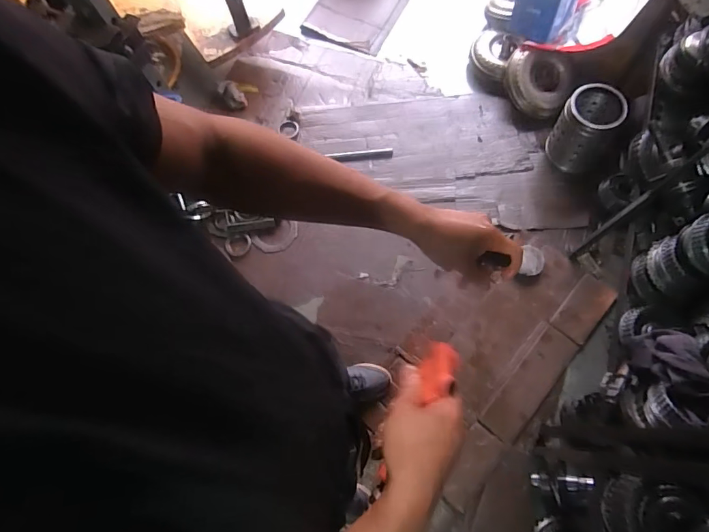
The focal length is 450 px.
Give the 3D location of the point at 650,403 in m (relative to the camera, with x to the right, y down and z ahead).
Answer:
(0.583, 0.270, 0.841)

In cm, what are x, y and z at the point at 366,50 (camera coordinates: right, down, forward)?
(5.0, -85.1, 175.8)

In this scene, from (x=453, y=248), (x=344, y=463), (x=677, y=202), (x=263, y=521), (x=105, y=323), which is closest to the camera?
(x=105, y=323)

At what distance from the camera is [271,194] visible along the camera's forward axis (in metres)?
0.451

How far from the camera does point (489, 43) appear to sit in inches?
65.45

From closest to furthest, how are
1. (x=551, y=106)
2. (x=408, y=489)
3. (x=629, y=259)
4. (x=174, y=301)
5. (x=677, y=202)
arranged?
(x=174, y=301) → (x=408, y=489) → (x=677, y=202) → (x=629, y=259) → (x=551, y=106)

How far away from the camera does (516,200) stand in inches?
59.73

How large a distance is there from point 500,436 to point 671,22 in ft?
4.437

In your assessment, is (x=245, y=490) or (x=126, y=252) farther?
(x=245, y=490)

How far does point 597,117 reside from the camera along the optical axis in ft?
4.802

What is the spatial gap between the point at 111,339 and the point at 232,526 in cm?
14.4

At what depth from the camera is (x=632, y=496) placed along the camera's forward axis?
27.64 inches

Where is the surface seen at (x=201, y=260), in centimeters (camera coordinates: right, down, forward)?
(-9.5, -0.4, 28.7)

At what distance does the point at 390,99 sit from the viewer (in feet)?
5.564

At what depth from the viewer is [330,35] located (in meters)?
1.789

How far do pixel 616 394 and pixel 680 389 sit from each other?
14.7 cm

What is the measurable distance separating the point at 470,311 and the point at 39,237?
1305 mm

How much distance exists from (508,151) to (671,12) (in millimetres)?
602

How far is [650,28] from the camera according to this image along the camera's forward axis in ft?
4.442

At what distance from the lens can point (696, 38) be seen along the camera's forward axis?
1083 mm

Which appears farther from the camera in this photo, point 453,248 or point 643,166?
point 643,166

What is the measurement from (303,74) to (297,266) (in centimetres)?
79.6

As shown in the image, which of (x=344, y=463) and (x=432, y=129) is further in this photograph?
(x=432, y=129)
